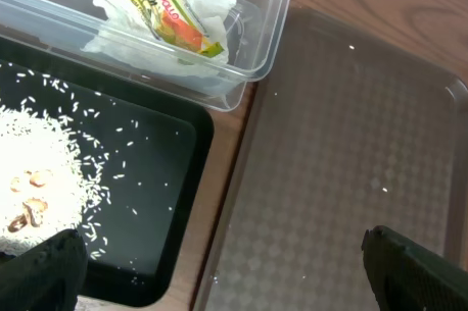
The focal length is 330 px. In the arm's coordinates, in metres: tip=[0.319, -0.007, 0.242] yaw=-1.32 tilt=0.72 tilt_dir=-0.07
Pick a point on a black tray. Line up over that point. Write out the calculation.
Black tray: at (128, 280)
Where the gripper would land: (153, 214)
Offset right in the picture: about -0.020 m
Offset up in the picture: about -0.061 m
Picture right, in the arm's axes = (cos(yaw), sin(yaw)) = (cos(-1.32), sin(-1.32)) = (0.248, -0.969)
Picture up, in the arm's axes = (-sin(yaw), cos(yaw)) = (0.969, 0.248)
Move = offset right * picture right + offset up * picture up = -0.020 * (0.248, -0.969) + (-0.061) * (0.969, 0.248) = (-0.064, 0.004) m
Target = tip + move = (0.319, -0.007) + (-0.064, 0.004) = (0.255, -0.003) m
Distance to move = sqrt((-0.064)^2 + 0.004^2) = 0.064 m
Lined up before moving (within 0.02 m)? 0.064 >= 0.02, so no
